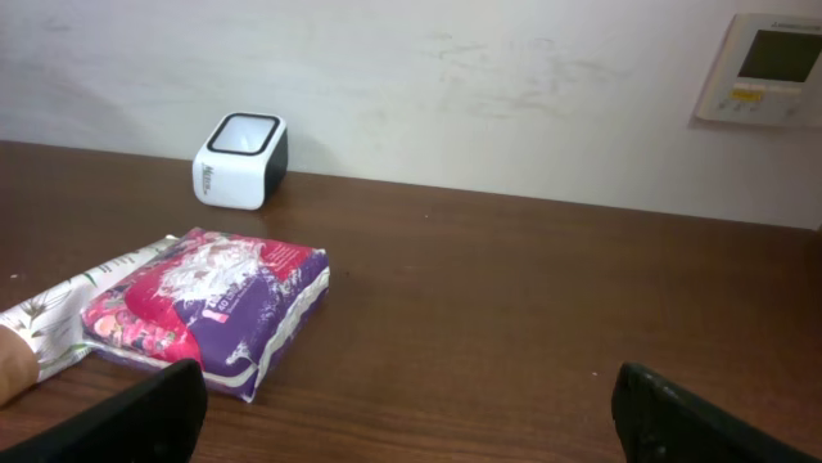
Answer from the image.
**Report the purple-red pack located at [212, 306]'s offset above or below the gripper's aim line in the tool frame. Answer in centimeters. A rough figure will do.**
9 centimetres down.

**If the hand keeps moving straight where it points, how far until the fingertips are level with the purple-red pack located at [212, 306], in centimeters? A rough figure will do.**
16 centimetres.

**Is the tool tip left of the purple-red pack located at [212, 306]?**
No.

